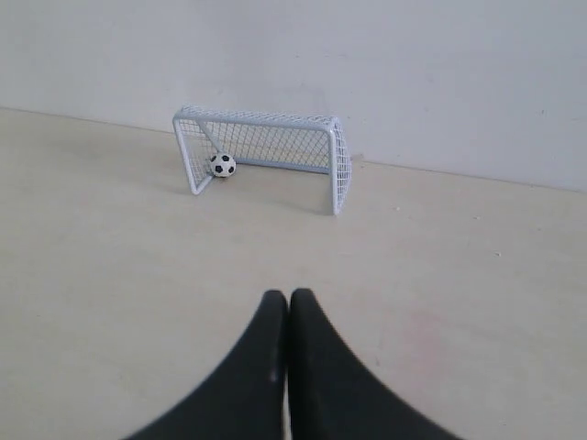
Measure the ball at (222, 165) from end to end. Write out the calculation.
Real size ≈ 3.4 cm
Edge pixels: (210, 165), (235, 165)
Apparent size = 235 − 210 = 25 px
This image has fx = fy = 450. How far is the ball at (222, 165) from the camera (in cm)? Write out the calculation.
Distance from the camera = focal length × real size / apparent size = 450 × 3.4 / 25 = 61.2 cm
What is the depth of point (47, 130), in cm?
82.1
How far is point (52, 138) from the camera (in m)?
0.792
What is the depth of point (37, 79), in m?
0.803
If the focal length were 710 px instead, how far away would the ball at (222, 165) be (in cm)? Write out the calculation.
Distance from the camera = focal length × real size / apparent size = 710 × 3.4 / 25 = 96.6 cm
